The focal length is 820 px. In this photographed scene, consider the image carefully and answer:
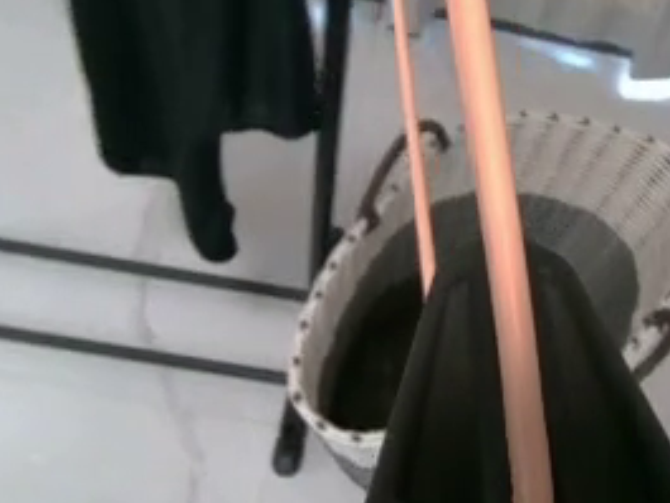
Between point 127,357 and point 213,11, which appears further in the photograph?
point 127,357

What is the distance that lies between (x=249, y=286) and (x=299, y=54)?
0.759 metres

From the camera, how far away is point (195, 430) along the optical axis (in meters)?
1.167

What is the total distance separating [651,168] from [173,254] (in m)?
0.738

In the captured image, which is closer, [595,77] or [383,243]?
[383,243]

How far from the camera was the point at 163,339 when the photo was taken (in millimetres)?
1240

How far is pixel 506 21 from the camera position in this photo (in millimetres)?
1621

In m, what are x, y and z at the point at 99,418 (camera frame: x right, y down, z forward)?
(-0.323, 0.233, 1.168)

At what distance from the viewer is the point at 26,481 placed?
1114 millimetres

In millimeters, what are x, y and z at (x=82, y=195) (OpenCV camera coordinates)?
(-400, -88, 1369)

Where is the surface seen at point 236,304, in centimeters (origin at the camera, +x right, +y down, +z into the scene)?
(-14.7, 8.3, 127.9)

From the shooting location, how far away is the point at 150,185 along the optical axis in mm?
1385

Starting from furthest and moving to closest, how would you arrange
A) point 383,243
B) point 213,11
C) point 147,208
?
point 147,208
point 383,243
point 213,11

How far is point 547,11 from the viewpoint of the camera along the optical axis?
1578 mm

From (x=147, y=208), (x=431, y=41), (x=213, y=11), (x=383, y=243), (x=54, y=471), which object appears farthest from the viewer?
(x=431, y=41)

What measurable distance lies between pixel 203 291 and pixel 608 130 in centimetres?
66.3

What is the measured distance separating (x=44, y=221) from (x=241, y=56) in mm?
885

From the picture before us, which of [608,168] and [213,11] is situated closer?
[213,11]

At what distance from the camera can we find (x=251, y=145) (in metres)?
1.451

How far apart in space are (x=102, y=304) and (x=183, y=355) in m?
0.148

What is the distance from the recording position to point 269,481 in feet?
3.717

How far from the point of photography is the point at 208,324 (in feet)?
4.123

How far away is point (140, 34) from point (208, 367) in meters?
0.570
